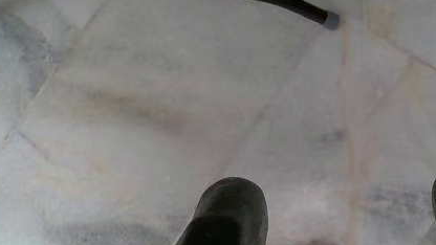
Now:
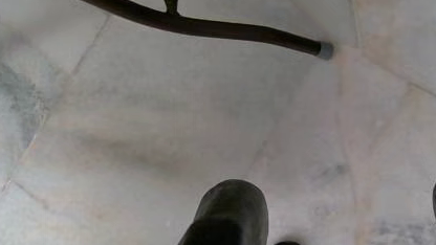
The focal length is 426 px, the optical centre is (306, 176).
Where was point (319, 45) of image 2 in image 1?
[325, 14]
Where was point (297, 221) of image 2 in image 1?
[293, 183]
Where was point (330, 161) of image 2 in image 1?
[330, 127]
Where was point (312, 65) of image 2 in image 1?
[318, 34]
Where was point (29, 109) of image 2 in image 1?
[39, 61]
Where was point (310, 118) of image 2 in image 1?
[313, 85]
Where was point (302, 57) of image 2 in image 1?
[308, 25]
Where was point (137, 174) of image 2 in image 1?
[140, 129]
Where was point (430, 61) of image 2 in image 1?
[432, 36]
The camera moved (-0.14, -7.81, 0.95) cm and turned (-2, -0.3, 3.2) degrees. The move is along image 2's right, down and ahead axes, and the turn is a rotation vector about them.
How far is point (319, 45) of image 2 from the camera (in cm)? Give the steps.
In image 1: (325, 14)
Lens distortion: small
Without the rotation = (325, 14) rotated by (2, 0.3, -3.2) degrees = (318, -4)
Shift in y = -4 - 45 = -49 px
Pixels from centre = -4 - 176 = -180 px
Depth = (focal length × move down - pixels from centre × move ahead) / shift = (426 × (-7.81) - (-180) × 0.95) / (-49) = (-3327.06 - (-171)) / (-49) = -3156.06 / (-49) = 64.4 cm
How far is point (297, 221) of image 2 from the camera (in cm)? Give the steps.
In image 1: (293, 183)
Lens distortion: small
Without the rotation = (293, 183) rotated by (2, 0.3, -3.2) degrees = (295, 169)
Shift in y = 169 - 221 = -52 px
Pixels from centre = 169 - 176 = -7 px
Depth = (focal length × move down - pixels from centre × move ahead) / shift = (426 × (-7.81) - (-7) × 0.95) / (-52) = (-3327.06 - (-6.65)) / (-52) = -3320.41 / (-52) = 63.9 cm
